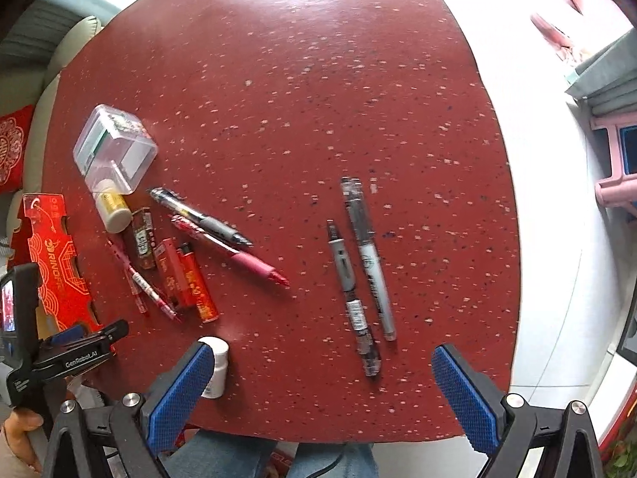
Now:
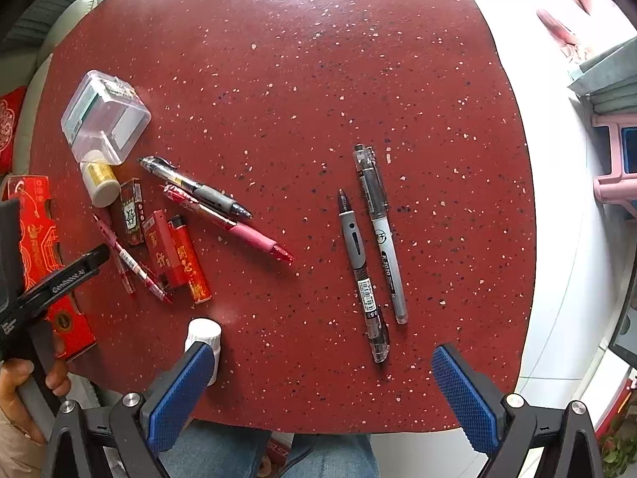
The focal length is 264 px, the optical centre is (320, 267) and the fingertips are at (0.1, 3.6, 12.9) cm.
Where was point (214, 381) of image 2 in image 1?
[222, 393]
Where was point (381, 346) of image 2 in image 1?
[373, 361]
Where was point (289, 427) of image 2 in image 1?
[290, 436]
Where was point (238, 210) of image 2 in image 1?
[238, 239]
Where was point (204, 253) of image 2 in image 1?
[210, 278]
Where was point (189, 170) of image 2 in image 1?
[194, 201]
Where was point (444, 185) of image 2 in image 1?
[427, 210]
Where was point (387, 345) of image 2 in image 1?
[378, 360]
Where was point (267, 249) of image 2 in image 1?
[265, 274]
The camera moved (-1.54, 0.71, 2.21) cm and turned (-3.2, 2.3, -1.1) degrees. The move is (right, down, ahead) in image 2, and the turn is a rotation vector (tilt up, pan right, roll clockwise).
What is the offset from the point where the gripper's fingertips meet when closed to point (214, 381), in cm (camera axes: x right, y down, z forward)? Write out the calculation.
In image 1: (222, 393)
Lens distortion: too large to triangulate
Estimated depth ≈ 26.6 cm
Right of the camera ≈ -12.1 cm
Down from the camera ≈ 13.1 cm
Offset = (right, down, depth) - fingertips = (-12.1, 13.1, 26.6) - (0.1, 3.6, 12.9) = (-12.2, 9.5, 13.7) cm
Is that point where the fingertips would close? no
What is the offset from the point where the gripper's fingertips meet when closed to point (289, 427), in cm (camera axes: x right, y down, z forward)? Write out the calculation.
In image 1: (290, 436)
Lens distortion: noticeable, but triangulation still works here
Without the rotation = (290, 436) rotated by (3.2, -2.3, 1.1) degrees = (277, 416)
Shift in x = 277 - 289 = -12 px
Pixels from centre = 277 - 320 = -43 px
Depth = (focal length · move right - pixels from centre · move ahead) / shift = (264 · (-1.54) - (-43) · 2.21) / (-12) = (-406.56 - (-95.03)) / (-12) = -311.53 / (-12) = 26.0 cm
Right of the camera ≈ -3.6 cm
Down from the camera ≈ 18.3 cm
Offset = (right, down, depth) - fingertips = (-3.6, 18.3, 26.0) - (0.1, 3.6, 12.9) = (-3.7, 14.7, 13.1) cm
Is that point where the fingertips would close? no
